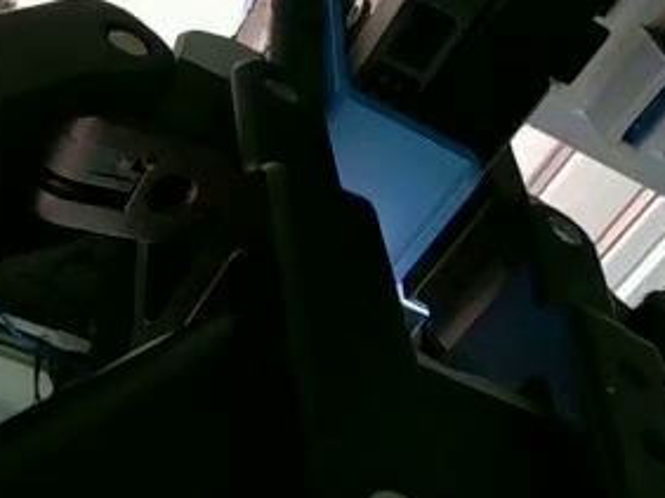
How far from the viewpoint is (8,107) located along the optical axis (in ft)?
0.295

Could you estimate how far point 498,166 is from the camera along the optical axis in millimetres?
135

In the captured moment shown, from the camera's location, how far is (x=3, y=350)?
51.06 inches

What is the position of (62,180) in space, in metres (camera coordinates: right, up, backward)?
(-0.030, 0.008, -0.102)

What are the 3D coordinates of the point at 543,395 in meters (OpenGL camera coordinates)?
(0.022, -0.015, -0.102)

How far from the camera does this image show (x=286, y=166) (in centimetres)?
9.6

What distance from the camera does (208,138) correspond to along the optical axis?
0.354 ft

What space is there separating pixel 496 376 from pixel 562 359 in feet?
0.049

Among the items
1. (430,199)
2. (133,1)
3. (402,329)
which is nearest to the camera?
(402,329)

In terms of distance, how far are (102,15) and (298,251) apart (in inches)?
1.66

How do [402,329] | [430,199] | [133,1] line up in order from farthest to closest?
[133,1], [430,199], [402,329]

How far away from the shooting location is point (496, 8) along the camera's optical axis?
116 millimetres

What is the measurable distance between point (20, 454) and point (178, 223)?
46 mm

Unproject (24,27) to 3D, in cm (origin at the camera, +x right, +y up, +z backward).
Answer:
(-3.4, 2.4, -9.9)

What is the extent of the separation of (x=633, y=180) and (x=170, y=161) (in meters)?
0.269

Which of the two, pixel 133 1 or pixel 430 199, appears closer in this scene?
pixel 430 199

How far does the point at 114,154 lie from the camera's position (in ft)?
0.333

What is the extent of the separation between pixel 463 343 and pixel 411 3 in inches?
1.77

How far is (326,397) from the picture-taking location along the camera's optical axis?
73 millimetres

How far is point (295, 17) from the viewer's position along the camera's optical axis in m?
0.134
